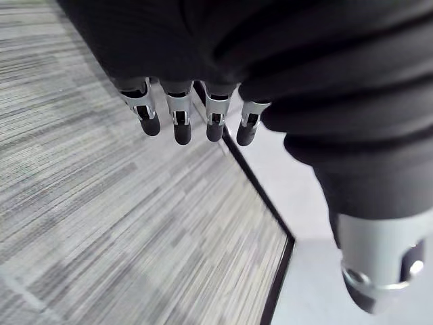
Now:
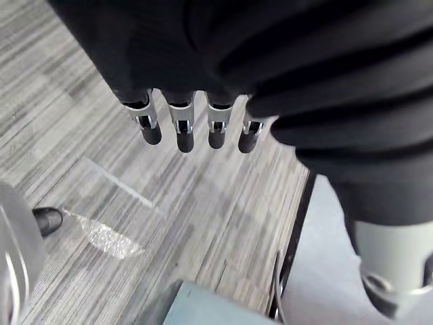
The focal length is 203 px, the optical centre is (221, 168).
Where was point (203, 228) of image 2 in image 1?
out of view
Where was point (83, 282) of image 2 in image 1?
out of view
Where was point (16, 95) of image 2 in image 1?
out of view
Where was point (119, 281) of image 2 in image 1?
out of view
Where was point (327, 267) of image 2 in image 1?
out of view
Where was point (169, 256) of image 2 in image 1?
out of view
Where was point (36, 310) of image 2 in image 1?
out of view
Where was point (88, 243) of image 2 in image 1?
out of view
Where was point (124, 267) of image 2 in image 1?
out of view
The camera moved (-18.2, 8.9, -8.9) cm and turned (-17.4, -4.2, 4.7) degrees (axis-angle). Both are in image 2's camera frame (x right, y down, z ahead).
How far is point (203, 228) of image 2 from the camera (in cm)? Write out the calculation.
In image 1: out of view, so can't triangulate
Depth by eye ≈ 70.2 cm
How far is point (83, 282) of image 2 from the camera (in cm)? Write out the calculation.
In image 1: out of view, so can't triangulate
Depth by eye ≈ 49.2 cm
